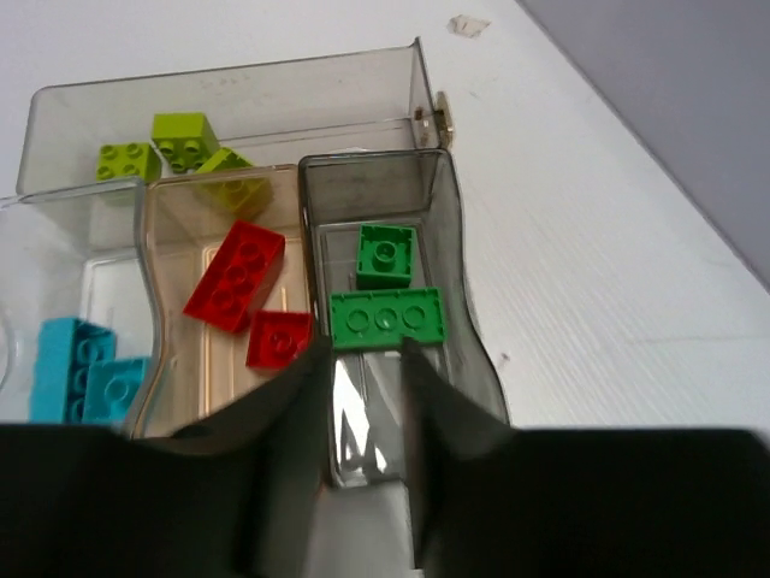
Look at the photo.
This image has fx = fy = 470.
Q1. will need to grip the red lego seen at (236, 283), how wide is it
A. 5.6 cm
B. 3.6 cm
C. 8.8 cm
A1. B.

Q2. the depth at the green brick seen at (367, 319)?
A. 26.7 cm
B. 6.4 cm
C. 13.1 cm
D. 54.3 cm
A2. A.

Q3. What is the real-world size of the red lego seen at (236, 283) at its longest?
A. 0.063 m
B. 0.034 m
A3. A.

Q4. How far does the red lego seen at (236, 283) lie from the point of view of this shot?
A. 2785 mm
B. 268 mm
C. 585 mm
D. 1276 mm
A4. B.

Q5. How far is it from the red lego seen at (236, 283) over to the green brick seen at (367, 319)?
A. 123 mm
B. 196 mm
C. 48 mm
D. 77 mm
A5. D.

